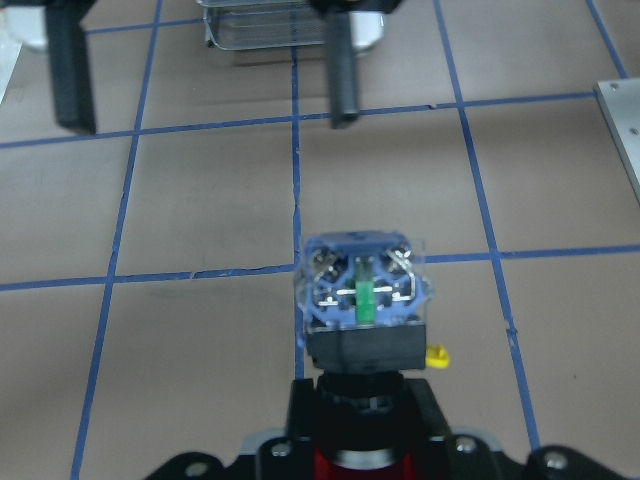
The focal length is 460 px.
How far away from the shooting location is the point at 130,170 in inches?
26.11

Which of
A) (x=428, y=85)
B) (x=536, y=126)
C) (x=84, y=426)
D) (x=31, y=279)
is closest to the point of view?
(x=84, y=426)

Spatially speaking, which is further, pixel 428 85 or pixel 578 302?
pixel 428 85

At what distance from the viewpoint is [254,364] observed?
527mm

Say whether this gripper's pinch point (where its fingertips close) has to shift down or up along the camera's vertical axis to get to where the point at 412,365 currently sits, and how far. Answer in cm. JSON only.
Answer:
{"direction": "up", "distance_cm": 2.0}

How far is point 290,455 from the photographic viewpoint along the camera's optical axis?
0.362ft

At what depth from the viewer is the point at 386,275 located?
14.3cm

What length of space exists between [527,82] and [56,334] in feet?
2.371

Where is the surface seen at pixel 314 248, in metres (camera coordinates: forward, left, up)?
(0.150, 0.003, -0.002)

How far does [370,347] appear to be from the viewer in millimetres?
140

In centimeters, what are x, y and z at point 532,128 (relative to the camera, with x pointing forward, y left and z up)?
(64.3, -29.1, 15.7)

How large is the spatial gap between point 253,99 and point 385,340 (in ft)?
2.065

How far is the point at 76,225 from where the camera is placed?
63.0 centimetres

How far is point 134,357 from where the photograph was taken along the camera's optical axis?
21.32 inches

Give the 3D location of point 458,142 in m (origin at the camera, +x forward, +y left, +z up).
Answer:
(0.642, -0.188, 0.138)

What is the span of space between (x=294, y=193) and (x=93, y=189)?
28.7cm

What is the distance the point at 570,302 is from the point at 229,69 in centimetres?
59.0

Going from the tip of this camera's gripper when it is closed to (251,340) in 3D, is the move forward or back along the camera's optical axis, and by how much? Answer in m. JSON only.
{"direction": "forward", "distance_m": 0.379}

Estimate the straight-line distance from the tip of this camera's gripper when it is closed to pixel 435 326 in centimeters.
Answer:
39.0

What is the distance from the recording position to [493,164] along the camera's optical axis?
62.2 centimetres

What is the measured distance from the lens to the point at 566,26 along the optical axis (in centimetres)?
72.4

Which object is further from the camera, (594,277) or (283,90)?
(283,90)

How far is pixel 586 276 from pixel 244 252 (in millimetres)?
412

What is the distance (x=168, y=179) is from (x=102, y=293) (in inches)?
7.01

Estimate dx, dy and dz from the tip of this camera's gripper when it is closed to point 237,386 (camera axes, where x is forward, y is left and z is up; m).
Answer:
(0.357, 0.107, -0.104)

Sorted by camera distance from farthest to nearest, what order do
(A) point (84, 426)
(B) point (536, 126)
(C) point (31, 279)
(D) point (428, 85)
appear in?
(D) point (428, 85) → (B) point (536, 126) → (C) point (31, 279) → (A) point (84, 426)
